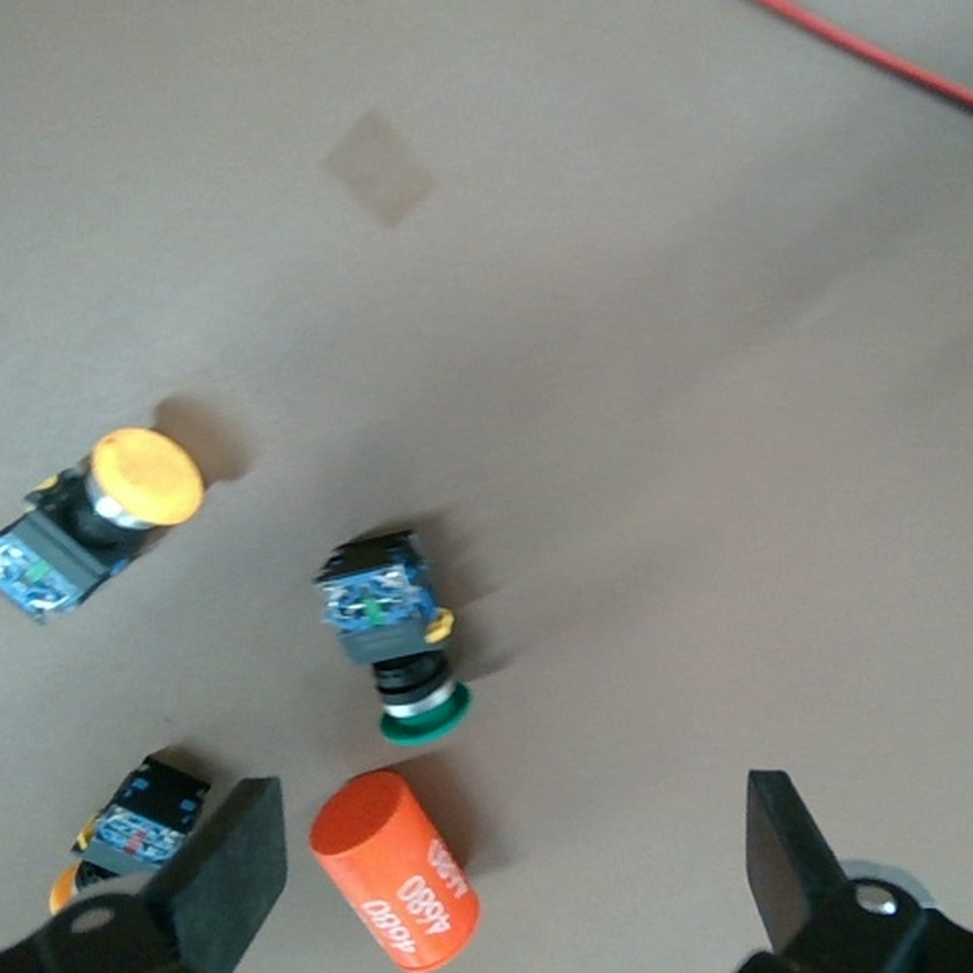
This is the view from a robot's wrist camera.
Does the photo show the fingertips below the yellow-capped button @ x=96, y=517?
Yes.
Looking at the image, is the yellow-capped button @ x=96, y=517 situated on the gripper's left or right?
Left.
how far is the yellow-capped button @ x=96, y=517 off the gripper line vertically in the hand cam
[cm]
4.5 centimeters up.
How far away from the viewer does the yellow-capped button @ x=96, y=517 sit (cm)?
27.1 centimeters.
